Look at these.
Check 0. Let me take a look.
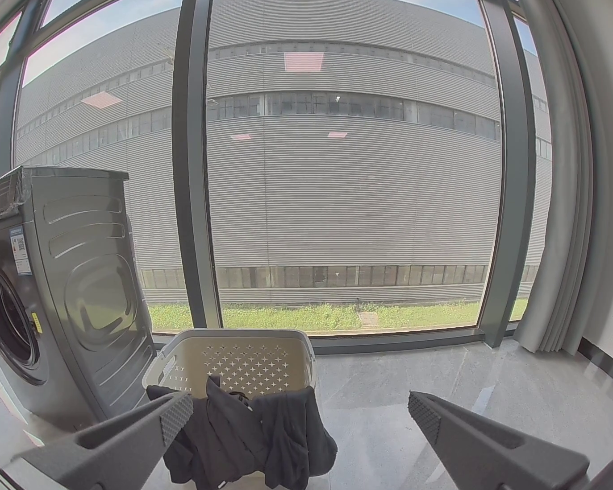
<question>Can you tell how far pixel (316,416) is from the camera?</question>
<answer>Approximately 389 mm.</answer>
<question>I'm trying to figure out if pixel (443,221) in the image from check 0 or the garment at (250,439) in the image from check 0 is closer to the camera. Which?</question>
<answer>It looks like the garment at (250,439) in the image from check 0 is nearer.</answer>
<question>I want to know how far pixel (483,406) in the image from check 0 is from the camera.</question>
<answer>Roughly 644 mm from the viewpoint.</answer>
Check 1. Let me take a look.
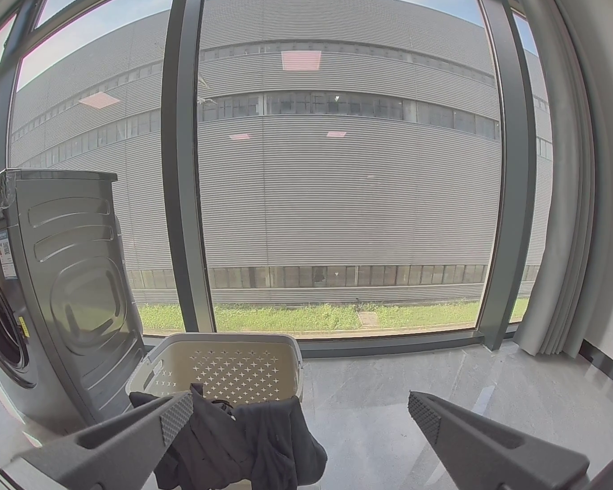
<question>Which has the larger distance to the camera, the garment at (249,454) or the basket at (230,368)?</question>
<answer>The farther one is the basket.</answer>
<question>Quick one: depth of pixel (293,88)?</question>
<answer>About 867 mm from the camera.</answer>
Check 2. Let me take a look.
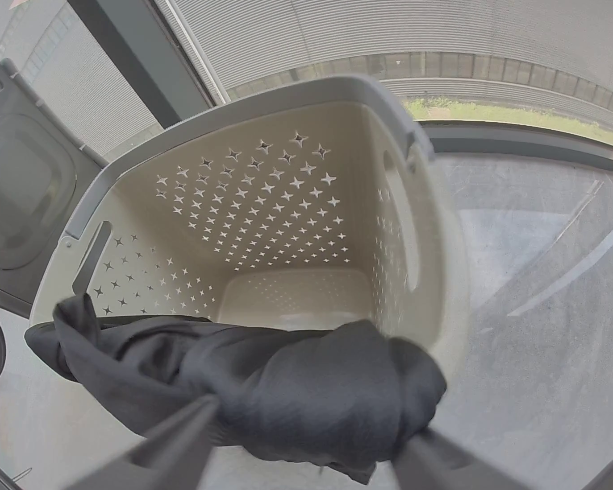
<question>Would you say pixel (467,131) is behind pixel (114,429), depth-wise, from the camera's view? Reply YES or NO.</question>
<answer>YES.</answer>
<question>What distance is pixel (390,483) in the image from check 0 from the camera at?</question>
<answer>About 416 mm.</answer>
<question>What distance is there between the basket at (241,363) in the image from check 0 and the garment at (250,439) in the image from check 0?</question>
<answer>It comes to 296 mm.</answer>
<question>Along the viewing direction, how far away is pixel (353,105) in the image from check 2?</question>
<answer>It's roughly 199 mm from the lens.</answer>
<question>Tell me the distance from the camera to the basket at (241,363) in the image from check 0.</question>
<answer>627 mm from the camera.</answer>
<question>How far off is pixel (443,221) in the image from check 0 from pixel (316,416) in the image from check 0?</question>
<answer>Straight line: 1018 mm.</answer>
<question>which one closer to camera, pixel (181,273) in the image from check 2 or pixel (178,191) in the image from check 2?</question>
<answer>Going with pixel (178,191) in the image from check 2.</answer>
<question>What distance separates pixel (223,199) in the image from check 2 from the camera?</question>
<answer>Somewhere near 323 mm.</answer>
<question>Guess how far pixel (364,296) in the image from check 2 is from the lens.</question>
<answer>Somewhere near 415 mm.</answer>
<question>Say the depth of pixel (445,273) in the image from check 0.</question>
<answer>About 1088 mm.</answer>
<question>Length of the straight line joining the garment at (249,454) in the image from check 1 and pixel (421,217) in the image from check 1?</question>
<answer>The distance is about 1062 mm.</answer>
